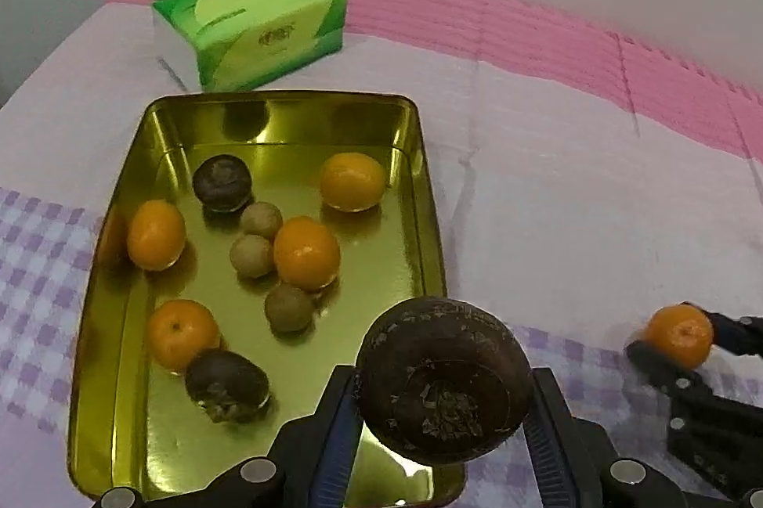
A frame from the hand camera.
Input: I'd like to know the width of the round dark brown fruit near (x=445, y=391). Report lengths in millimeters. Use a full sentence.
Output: The real width of the round dark brown fruit near (x=445, y=391) is roughly 41 millimeters.
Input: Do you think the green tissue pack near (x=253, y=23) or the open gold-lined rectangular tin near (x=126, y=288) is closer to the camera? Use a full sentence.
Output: Between the open gold-lined rectangular tin near (x=126, y=288) and the green tissue pack near (x=253, y=23), the nearer to the camera turns out to be the open gold-lined rectangular tin.
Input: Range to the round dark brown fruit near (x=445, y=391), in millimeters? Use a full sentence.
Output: The round dark brown fruit near (x=445, y=391) sits 102 millimeters from the camera.
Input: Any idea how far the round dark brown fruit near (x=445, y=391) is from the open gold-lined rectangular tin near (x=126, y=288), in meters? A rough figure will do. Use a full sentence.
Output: The straight-line distance between the round dark brown fruit near (x=445, y=391) and the open gold-lined rectangular tin near (x=126, y=288) is 0.22 meters.
